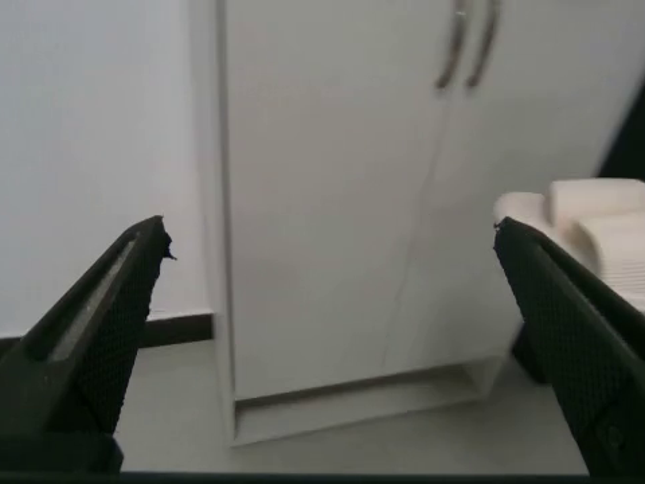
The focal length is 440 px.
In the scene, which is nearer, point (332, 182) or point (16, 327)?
point (332, 182)

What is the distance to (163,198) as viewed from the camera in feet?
1.967

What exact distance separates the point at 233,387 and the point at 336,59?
15.82 inches

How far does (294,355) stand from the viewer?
54.4 centimetres

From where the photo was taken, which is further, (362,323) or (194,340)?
(194,340)

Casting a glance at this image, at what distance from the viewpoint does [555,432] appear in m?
0.738

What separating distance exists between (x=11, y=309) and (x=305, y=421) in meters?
0.471

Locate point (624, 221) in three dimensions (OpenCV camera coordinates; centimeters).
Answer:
(17.3, -1.2, 26.0)

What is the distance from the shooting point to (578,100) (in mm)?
449

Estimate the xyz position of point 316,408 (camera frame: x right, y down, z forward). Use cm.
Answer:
(-1.2, 26.0, 68.4)

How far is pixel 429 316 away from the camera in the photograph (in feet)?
1.901

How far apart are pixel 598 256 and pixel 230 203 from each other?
27.8 centimetres

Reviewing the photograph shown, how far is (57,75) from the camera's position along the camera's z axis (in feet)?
1.602

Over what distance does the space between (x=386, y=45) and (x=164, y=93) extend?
0.999 ft

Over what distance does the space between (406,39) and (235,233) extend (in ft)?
0.730

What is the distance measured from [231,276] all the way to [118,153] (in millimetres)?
254

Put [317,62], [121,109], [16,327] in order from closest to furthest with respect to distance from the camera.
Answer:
1. [317,62]
2. [121,109]
3. [16,327]

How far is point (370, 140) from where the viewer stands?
40.1 centimetres

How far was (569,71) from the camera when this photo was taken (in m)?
0.429

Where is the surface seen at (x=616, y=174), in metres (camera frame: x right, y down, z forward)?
(0.334, -0.078, 0.516)

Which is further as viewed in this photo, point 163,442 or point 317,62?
point 163,442

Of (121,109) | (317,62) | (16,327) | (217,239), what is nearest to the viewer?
(317,62)

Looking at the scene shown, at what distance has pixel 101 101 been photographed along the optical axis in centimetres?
51.5
